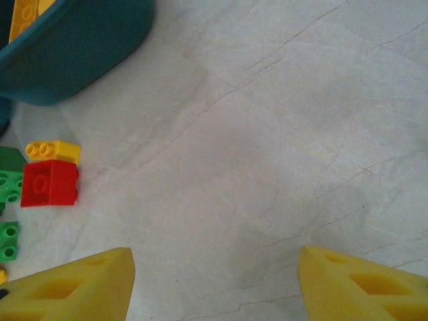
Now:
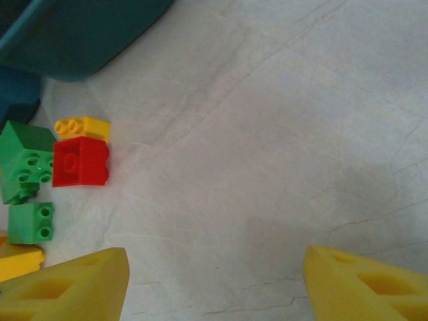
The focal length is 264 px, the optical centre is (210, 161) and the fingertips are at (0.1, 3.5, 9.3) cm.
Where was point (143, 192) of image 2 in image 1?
[111, 211]
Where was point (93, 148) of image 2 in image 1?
[63, 170]
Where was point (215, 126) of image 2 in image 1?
[176, 154]
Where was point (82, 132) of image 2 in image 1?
[53, 155]
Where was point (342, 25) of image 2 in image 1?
[280, 75]
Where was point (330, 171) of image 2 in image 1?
[270, 195]
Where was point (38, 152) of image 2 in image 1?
[6, 173]
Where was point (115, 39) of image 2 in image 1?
[89, 71]
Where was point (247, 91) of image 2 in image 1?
[205, 124]
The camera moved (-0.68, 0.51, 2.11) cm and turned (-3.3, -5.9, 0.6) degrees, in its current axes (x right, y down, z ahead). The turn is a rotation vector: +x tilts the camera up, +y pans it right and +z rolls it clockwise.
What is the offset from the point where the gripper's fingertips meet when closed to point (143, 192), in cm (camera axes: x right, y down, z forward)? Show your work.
Same point in image 1: (111, 211)
Lens distortion: small
Without the rotation = (111, 211) rotated by (3.3, 5.9, -0.6) degrees = (142, 195)
Parallax in y = 195 - 192 = 3 px, too small to triangulate
Depth: about 16.9 cm
Right of the camera = (x - centre x) * depth / focal length = (143 - 210) * 16.9 / 264 = -4.3 cm
Down from the camera = (y - centre y) * depth / focal length = (192 - 161) * 16.9 / 264 = 2.0 cm
From the fingertips = (right, down, depth) - fingertips = (-4.3, 2.0, 16.9) - (0.1, 3.5, 9.3) = (-4.4, -1.5, 7.6) cm
Between the fingers? no
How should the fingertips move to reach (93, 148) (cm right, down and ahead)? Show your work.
Same point in image 1: (63, 170)
Lens distortion: small
Without the rotation = (63, 170) rotated by (3.3, 5.9, -0.6) degrees = (97, 156)
Parallax in y = 156 - 148 = 8 px, too small to triangulate
Depth: about 17.4 cm
Right of the camera = (x - centre x) * depth / focal length = (93 - 210) * 17.4 / 264 = -7.7 cm
Down from the camera = (y - centre y) * depth / focal length = (148 - 161) * 17.4 / 264 = -0.9 cm
From the fingertips = (right, down, depth) - fingertips = (-7.7, -0.9, 17.4) - (0.1, 3.5, 9.3) = (-7.8, -4.4, 8.1) cm
Between the fingers? no
